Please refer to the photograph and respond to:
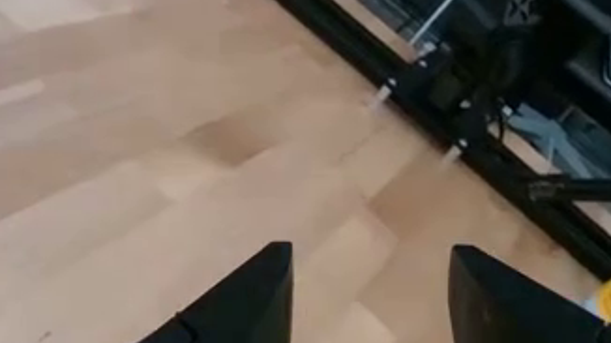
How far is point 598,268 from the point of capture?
2.214 ft

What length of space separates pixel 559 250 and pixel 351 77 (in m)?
0.31

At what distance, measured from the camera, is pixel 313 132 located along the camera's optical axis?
0.59 metres

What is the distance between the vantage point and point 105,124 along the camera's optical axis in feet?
1.49

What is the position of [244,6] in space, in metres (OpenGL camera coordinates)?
(-0.070, 0.191, -0.701)

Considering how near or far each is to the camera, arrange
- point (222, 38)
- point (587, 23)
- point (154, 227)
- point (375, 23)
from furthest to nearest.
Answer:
point (587, 23) > point (375, 23) > point (222, 38) > point (154, 227)

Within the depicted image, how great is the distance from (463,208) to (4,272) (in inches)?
17.58

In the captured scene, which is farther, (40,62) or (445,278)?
(445,278)

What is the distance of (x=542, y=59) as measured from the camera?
3.480ft

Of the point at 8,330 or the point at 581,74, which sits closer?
the point at 8,330

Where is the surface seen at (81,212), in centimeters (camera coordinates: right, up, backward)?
(-14.3, -2.6, -38.9)

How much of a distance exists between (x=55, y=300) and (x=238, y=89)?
29.3 centimetres

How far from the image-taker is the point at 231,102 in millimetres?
556

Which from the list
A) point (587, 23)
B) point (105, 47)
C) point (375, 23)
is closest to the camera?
point (105, 47)

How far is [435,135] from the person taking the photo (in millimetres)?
709

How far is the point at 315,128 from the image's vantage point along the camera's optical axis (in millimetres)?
598

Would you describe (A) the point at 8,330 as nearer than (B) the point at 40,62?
Yes

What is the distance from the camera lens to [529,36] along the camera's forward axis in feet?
2.15

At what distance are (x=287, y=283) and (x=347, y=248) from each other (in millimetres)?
408

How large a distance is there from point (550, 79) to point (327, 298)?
79.1 centimetres

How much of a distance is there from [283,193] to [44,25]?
24.0 cm

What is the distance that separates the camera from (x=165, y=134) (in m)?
0.48

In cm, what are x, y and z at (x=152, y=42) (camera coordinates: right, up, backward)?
(-14.0, 11.9, -55.7)
